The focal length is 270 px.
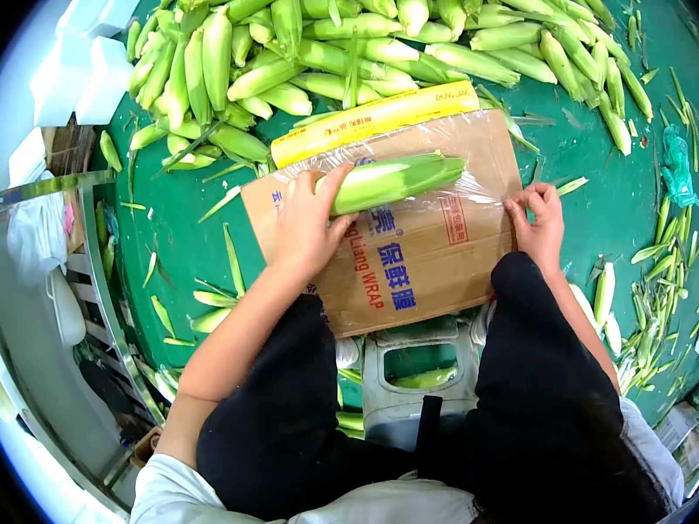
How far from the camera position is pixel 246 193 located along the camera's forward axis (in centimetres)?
41.2

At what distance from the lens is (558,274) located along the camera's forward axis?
293 millimetres

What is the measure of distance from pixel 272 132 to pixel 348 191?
38.1 cm

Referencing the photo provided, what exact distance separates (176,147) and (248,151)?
0.20 meters

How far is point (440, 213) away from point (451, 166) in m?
0.08

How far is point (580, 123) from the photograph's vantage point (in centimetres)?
42.7

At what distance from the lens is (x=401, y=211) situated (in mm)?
380

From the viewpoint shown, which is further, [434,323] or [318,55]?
[434,323]

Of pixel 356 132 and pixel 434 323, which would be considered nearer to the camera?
pixel 356 132

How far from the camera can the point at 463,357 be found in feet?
1.65

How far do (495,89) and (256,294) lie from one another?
24.86 inches

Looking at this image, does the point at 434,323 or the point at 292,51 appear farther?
the point at 434,323

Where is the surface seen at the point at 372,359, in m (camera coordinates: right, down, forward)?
(0.049, 0.218, 0.575)

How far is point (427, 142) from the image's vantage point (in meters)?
0.34

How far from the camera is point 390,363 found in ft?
2.32

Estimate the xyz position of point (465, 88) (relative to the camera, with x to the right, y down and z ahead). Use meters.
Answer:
(0.211, -0.325, 0.390)

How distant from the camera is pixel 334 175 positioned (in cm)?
31.5

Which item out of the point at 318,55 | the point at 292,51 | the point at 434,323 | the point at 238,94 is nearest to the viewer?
the point at 292,51

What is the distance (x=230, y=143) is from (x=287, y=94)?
175 mm

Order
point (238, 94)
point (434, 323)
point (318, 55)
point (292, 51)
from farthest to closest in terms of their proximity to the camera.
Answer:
1. point (434, 323)
2. point (238, 94)
3. point (318, 55)
4. point (292, 51)

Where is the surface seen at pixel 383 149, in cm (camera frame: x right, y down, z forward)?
(4.7, -16.1, 35.9)

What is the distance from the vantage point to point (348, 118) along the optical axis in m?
0.46

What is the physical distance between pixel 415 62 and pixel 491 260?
422mm
